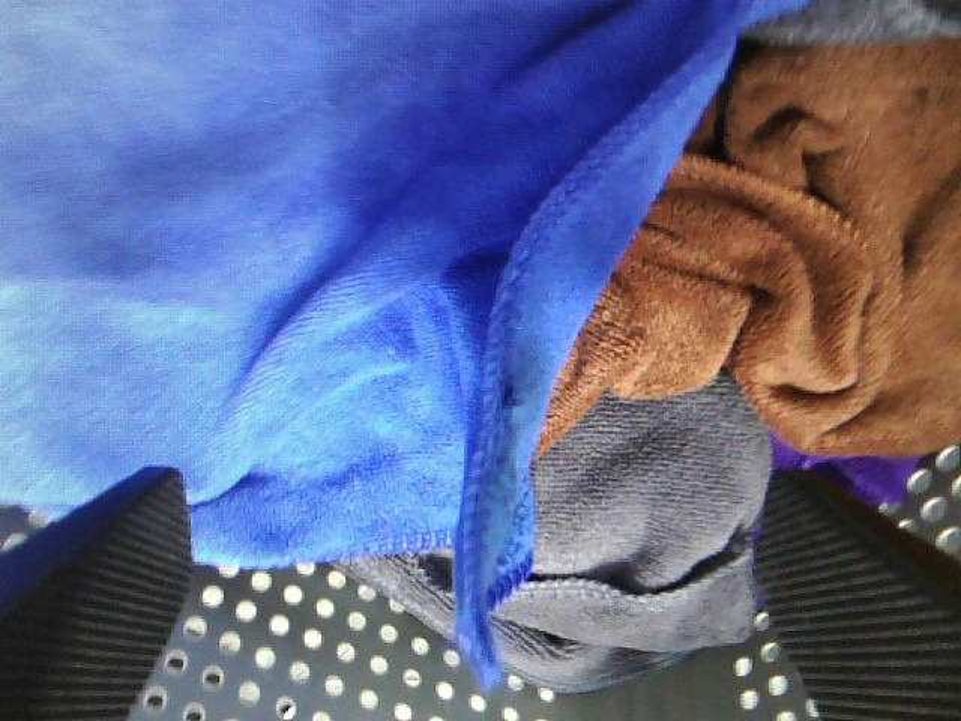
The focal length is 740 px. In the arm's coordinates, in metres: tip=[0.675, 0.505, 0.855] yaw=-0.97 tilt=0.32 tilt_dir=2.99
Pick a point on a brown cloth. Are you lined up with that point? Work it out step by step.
Brown cloth: pixel (811, 256)
Going straight down, the gripper lands at: (488, 481)
Gap right in the picture ≈ 0.061 m
Gap up in the picture ≈ 0.013 m
Picture right, in the arm's axes = (cos(yaw), sin(yaw)) = (cos(-0.97), sin(-0.97)) = (0.565, -0.825)
Picture up, in the arm's axes = (-sin(yaw), cos(yaw)) = (0.825, 0.565)
Move = gap right × picture right + gap up × picture up = 0.061 × (0.565, -0.825) + 0.013 × (0.825, 0.565) = (0.045, -0.043) m
New position = tip + move = (0.675, 0.505) + (0.045, -0.043) = (0.720, 0.462) m
Length of the move = √(0.045² + (-0.043)²) = 0.062 m
Lined up (within 0.02 m)? 0.062 ≥ 0.02, so no
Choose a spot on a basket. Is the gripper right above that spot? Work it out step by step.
Basket: pixel (302, 648)
Going straight down, the gripper lands at: (488, 481)
Gap right in the picture ≈ -0.056 m
Gap up in the picture ≈ -0.103 m
Picture right, in the arm's axes = (cos(yaw), sin(yaw)) = (cos(-0.97), sin(-0.97)) = (0.565, -0.825)
Picture up, in the arm's axes = (-sin(yaw), cos(yaw)) = (0.825, 0.565)
Move = gap right × picture right + gap up × picture up = -0.056 × (0.565, -0.825) + (-0.103) × (0.825, 0.565) = (-0.117, -0.012) m
New position = tip + move = (0.675, 0.505) + (-0.117, -0.012) = (0.558, 0.493) m
Length of the move = √((-0.117)² + (-0.012)²) = 0.118 m
Lined up (within 0.02 m)? 0.118 ≥ 0.02, so no
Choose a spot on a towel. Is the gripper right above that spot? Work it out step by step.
Towel: pixel (272, 226)
Going straight down, the gripper lands at: (488, 481)
Gap right in the picture ≈ -0.056 m
Gap up in the picture ≈ 0.023 m
Picture right, in the arm's axes = (cos(yaw), sin(yaw)) = (cos(-0.97), sin(-0.97)) = (0.565, -0.825)
Picture up, in the arm's axes = (-sin(yaw), cos(yaw)) = (0.825, 0.565)
Move = gap right × picture right + gap up × picture up = -0.056 × (0.565, -0.825) + 0.023 × (0.825, 0.565) = (-0.013, 0.059) m
New position = tip + move = (0.675, 0.505) + (-0.013, 0.059) = (0.662, 0.564) m
Length of the move = √((-0.013)² + 0.059²) = 0.060 m
Lined up (within 0.02 m)? 0.060 ≥ 0.02, so no
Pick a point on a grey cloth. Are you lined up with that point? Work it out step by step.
Grey cloth: pixel (646, 512)
Going straight down, the gripper lands at: (488, 481)
Gap right in the picture ≈ 0.033 m
Gap up in the picture ≈ -0.051 m
Picture right, in the arm's axes = (cos(yaw), sin(yaw)) = (cos(-0.97), sin(-0.97)) = (0.565, -0.825)
Picture up, in the arm's axes = (-sin(yaw), cos(yaw)) = (0.825, 0.565)
Move = gap right × picture right + gap up × picture up = 0.033 × (0.565, -0.825) + (-0.051) × (0.825, 0.565) = (-0.023, -0.056) m
New position = tip + move = (0.675, 0.505) + (-0.023, -0.056) = (0.652, 0.449) m
Length of the move = √((-0.023)² + (-0.056)²) = 0.061 m
Lined up (within 0.02 m)? 0.061 ≥ 0.02, so no
